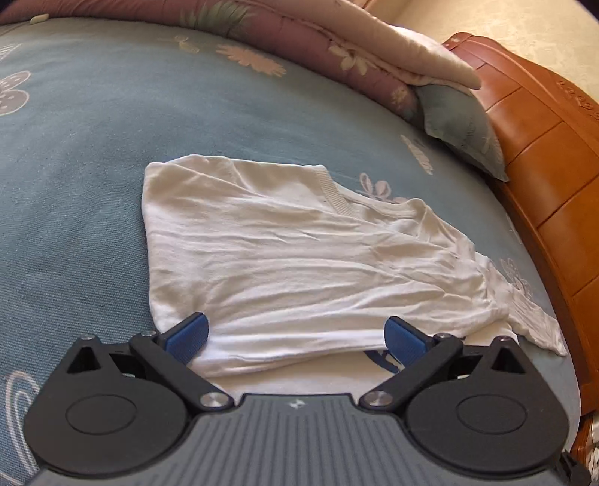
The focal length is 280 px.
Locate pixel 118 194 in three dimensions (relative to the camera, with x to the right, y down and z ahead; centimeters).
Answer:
(-12.4, -4.0, 16.3)

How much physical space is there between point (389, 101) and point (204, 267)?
2.451 ft

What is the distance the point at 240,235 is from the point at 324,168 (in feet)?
0.435

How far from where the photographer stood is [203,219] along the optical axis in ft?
0.614

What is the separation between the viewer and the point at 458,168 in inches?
27.34

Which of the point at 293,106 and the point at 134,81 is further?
the point at 293,106

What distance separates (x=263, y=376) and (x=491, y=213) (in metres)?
0.765

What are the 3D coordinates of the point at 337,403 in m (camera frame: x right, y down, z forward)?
(0.010, 0.036, 0.060)

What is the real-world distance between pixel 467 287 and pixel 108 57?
0.589m

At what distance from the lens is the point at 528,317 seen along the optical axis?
389 mm

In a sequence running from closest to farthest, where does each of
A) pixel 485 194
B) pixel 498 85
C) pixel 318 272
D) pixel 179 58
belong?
pixel 318 272, pixel 179 58, pixel 485 194, pixel 498 85

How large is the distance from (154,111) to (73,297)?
0.659ft

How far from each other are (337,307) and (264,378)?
80 millimetres

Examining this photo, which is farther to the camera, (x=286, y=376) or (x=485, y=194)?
(x=485, y=194)

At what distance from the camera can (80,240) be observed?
0.131 metres

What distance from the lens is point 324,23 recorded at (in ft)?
1.720

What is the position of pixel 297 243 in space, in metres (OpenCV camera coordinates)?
(0.001, -0.006, 0.218)

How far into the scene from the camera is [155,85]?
25.6 cm

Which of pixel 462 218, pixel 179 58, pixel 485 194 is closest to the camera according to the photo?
pixel 179 58

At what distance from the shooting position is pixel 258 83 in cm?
38.1

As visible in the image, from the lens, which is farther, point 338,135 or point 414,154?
point 414,154

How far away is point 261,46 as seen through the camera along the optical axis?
530 mm

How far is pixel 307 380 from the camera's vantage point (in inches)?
6.13
